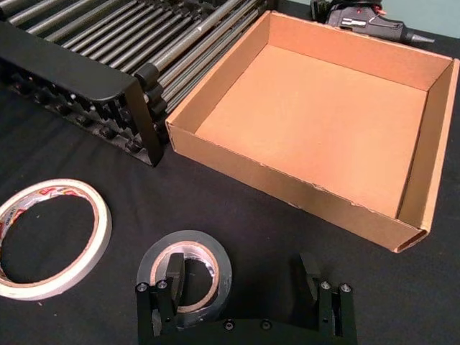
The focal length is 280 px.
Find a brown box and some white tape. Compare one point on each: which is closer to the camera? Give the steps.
Brown box: pixel (328, 118), depth ≈ 28.0 cm
White tape: pixel (54, 285), depth ≈ 18.6 cm
Depths: 18.6 < 28.0
Closer: white tape
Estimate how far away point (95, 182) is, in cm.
24.4
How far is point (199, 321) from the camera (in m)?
0.176
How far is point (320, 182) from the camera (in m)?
0.239
